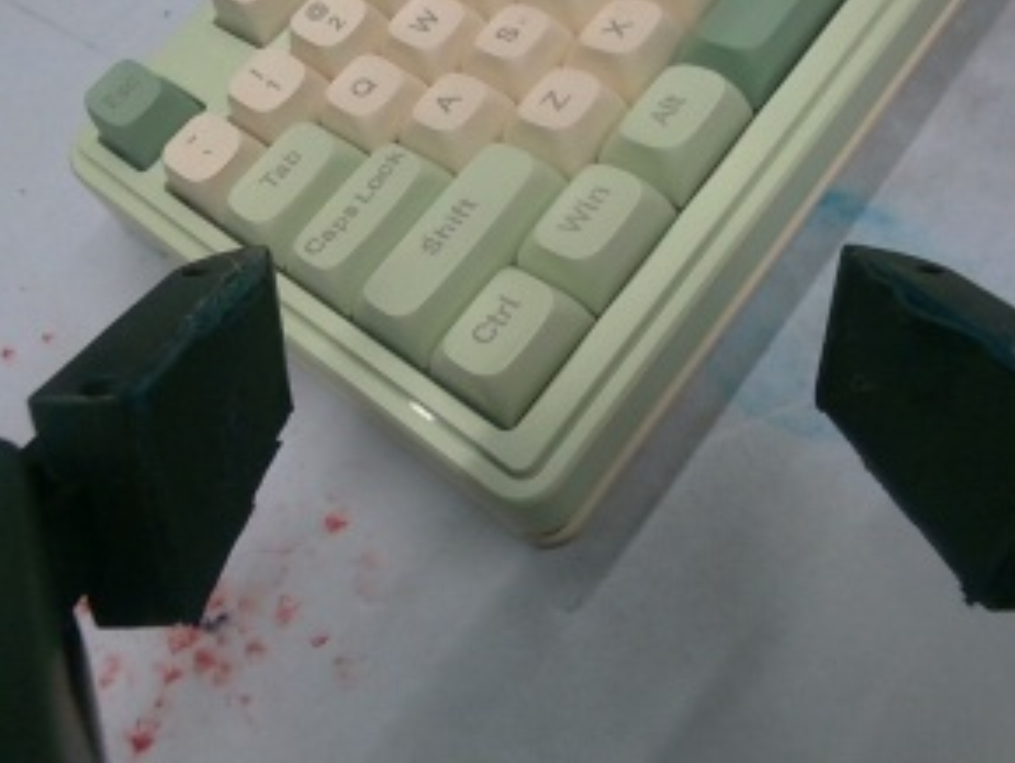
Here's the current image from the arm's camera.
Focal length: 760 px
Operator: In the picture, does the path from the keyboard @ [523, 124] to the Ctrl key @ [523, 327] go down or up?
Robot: Down.
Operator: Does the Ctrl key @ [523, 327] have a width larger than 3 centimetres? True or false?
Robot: False.
